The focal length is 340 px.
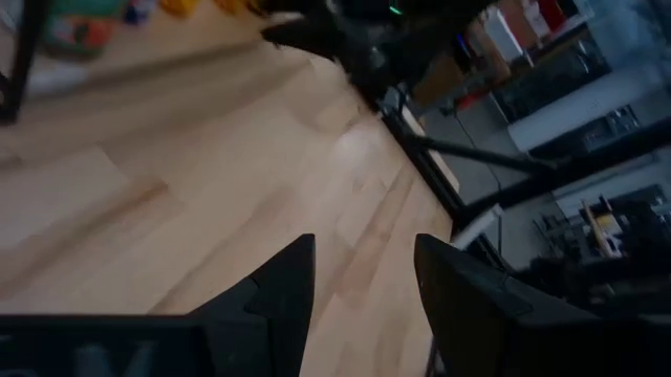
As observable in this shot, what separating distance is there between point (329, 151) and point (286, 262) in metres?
0.48

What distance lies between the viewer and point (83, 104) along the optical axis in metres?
0.30

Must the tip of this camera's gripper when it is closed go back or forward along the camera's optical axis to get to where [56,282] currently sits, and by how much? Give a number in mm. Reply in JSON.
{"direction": "forward", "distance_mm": 127}

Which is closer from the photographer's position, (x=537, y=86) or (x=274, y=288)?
(x=274, y=288)

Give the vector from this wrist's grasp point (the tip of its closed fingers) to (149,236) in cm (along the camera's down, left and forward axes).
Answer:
(2.0, 17.4, 18.5)

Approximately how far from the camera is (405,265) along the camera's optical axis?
1.886 feet

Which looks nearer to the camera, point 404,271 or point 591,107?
point 404,271

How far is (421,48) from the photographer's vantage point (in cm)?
63.6

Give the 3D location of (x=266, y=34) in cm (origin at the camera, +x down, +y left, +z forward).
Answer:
(-15.6, 7.0, 33.4)

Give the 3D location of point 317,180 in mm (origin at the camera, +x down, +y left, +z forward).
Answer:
(-16, 30, 497)

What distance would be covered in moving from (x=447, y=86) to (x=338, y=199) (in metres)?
2.49

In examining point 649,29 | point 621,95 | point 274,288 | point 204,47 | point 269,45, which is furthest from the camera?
point 621,95

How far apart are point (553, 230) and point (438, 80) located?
11.776 feet

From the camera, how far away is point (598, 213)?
4.65 metres

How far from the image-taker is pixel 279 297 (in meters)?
0.07

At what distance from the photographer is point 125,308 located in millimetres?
260

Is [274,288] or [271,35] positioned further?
[271,35]

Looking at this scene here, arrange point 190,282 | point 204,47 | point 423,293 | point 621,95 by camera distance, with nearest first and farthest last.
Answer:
point 423,293 < point 190,282 < point 204,47 < point 621,95

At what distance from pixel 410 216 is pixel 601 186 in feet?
18.98

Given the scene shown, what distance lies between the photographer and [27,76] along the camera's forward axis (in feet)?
0.72

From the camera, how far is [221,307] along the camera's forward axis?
0.06 m

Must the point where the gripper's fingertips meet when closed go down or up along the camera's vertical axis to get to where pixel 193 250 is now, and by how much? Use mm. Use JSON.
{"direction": "down", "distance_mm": 36}

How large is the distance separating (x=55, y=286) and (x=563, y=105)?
602.8cm

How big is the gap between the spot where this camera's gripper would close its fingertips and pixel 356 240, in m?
0.40

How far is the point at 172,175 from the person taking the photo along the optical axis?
333mm

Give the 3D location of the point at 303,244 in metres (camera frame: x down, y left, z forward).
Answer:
(0.015, 0.010, 0.095)

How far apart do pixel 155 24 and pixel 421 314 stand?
0.53 metres
